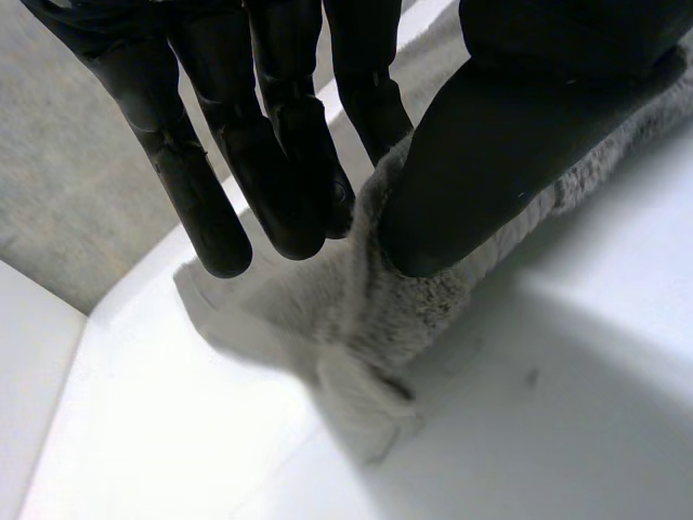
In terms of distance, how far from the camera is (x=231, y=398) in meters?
0.232

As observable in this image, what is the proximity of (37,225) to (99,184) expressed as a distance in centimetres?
9.8

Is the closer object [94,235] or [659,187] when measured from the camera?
[659,187]

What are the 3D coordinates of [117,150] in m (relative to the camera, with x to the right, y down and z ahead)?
(-0.318, -0.157, 0.583)

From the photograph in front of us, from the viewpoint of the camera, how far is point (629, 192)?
0.506 feet

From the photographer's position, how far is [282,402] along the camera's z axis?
198 mm

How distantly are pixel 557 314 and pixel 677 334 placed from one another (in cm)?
3.2

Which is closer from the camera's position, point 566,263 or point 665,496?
point 665,496

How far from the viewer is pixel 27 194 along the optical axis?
560 mm

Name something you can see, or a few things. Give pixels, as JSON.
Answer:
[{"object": "towel", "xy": [368, 313]}]

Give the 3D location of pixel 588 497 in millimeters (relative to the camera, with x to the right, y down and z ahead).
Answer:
(58, 56, 101)

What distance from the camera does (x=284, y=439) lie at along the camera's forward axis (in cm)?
18.1

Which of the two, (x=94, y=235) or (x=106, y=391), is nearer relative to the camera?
(x=106, y=391)

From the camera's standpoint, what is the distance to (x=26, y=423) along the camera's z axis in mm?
389

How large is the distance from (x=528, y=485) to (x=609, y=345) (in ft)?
0.152

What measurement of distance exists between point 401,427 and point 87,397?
14.41 inches

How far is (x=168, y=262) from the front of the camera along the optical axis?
1.731 ft

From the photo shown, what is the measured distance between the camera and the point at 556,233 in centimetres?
16.2
